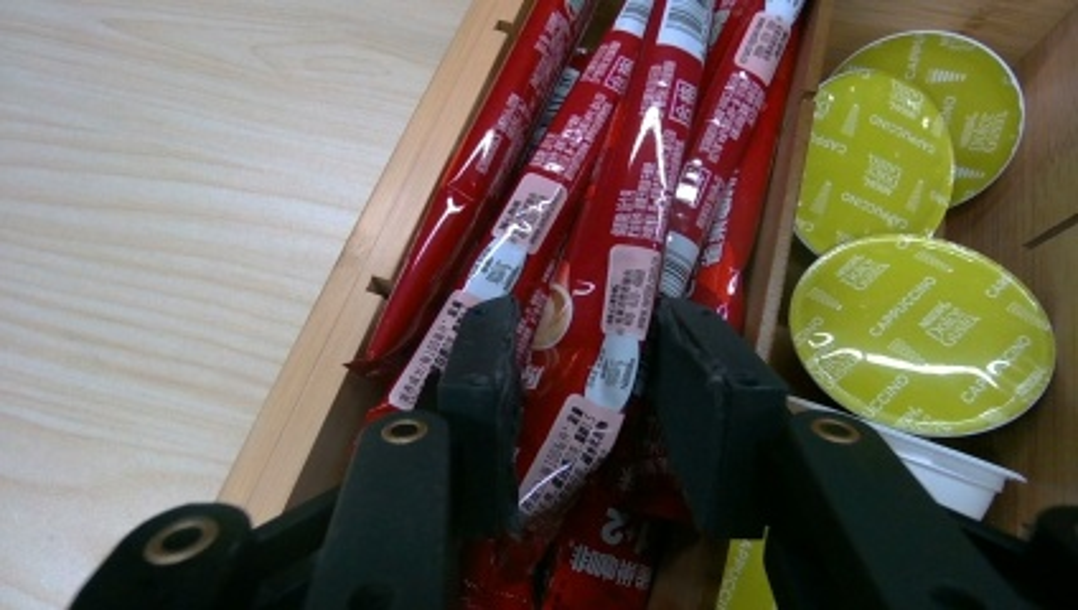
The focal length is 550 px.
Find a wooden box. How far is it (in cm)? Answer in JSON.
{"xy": [1015, 222], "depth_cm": 14.5}
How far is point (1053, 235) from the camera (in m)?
0.131
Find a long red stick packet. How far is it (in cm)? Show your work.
Pixel: (484, 158)
Endpoints: (447, 170), (497, 194)
Size in the image = sqrt((497 - 447)**2 + (194 - 170)**2) = 55 px
Physical size ~ 1.1 cm
Depth = focal length * physical size / size in the image = 550 * 1.1 / 55 = 11.0 cm
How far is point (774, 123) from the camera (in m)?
0.125
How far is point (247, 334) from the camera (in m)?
0.184
